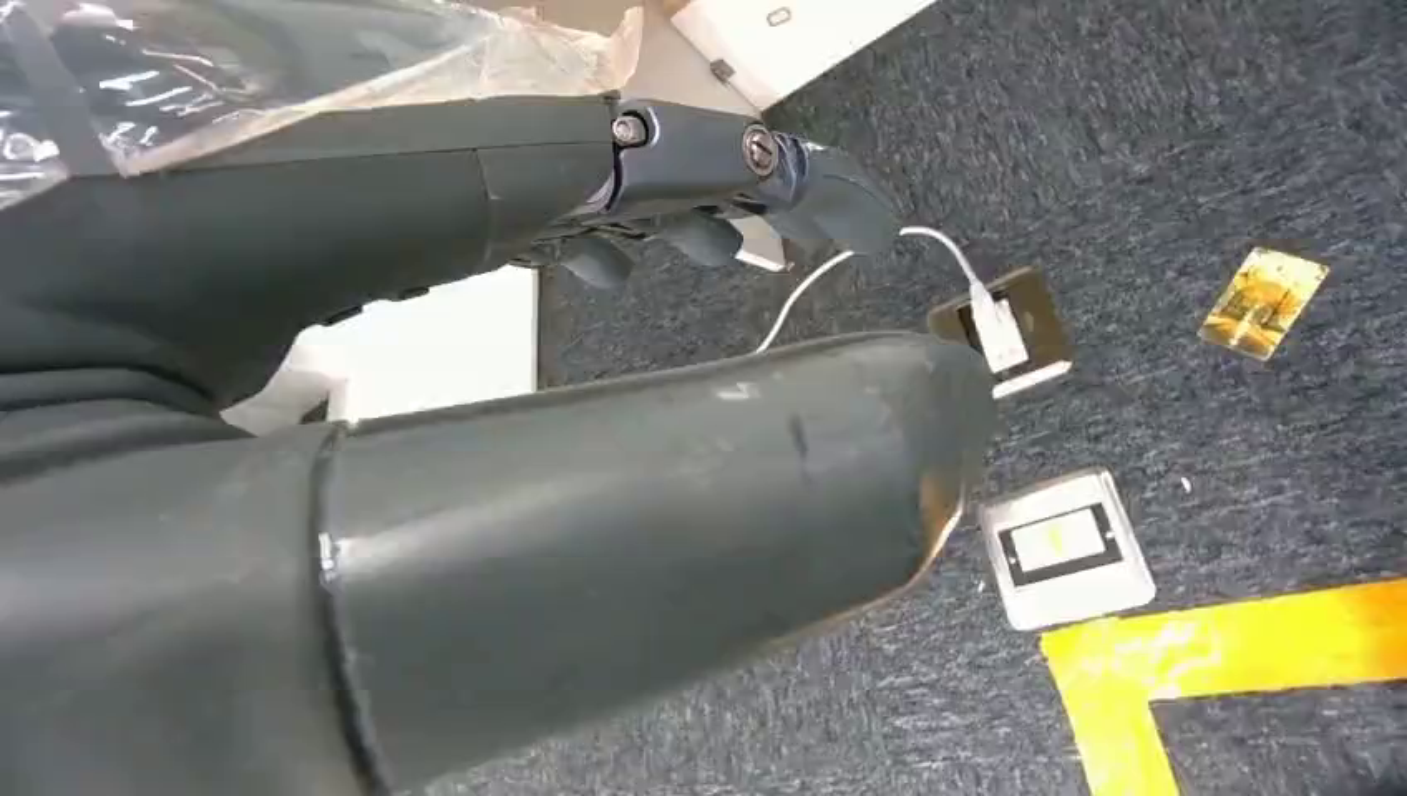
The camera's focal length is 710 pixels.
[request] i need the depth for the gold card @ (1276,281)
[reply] 55.4cm.
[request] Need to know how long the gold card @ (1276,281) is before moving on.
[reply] 8.7cm.
